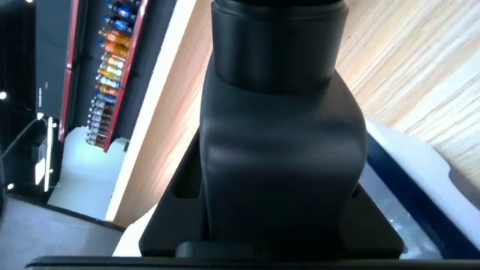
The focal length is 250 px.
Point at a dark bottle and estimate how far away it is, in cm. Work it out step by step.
Location: (115, 22)
Edge pixels: (102, 18), (133, 29)
Apparent size = sqrt((133 - 102)**2 + (29 - 18)**2) = 33 px
True size ~ 21.5 cm
Depth = focal length * true size / apparent size = 250 * 21.5 / 33 = 162.9 cm
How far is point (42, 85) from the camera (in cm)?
204.7
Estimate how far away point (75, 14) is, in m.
1.641
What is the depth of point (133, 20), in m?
1.701
